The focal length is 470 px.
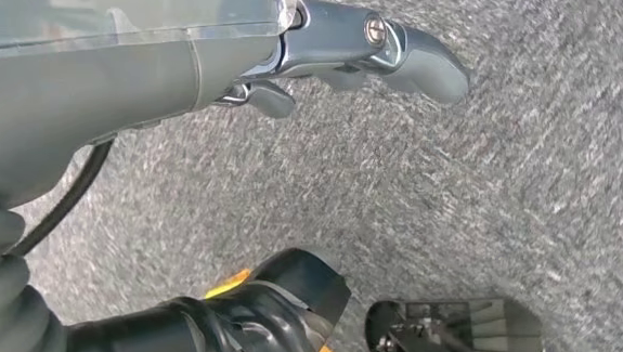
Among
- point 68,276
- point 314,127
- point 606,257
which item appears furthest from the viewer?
point 68,276

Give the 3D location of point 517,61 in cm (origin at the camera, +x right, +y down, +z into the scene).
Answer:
(26.2, -14.6, 58.2)

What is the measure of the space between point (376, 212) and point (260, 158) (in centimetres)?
21.8

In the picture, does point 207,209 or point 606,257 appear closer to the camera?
point 606,257

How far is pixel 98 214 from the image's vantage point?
96.0cm

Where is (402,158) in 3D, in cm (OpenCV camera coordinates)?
(12.9, -2.4, 65.4)

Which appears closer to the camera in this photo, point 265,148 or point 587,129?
point 587,129

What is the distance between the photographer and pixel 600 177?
532 millimetres

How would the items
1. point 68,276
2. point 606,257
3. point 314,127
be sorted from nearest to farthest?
1. point 606,257
2. point 314,127
3. point 68,276

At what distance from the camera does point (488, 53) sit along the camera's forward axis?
600mm

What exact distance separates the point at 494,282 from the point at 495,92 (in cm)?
24.7

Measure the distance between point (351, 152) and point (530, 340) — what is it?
1.150 feet

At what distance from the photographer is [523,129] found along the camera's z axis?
0.576m

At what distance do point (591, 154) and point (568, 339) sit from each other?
0.231m

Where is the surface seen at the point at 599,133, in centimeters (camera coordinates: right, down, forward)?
(34.5, -5.1, 53.4)

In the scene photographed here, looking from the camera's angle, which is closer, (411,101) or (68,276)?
(411,101)

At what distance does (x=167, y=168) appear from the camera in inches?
34.34

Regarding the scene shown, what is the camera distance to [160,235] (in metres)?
0.877

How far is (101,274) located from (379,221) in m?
0.606

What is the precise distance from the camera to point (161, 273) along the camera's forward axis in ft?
2.870

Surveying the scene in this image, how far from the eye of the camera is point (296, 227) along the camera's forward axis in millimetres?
737

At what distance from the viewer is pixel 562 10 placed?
0.557 metres

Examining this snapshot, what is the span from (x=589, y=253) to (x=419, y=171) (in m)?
0.237
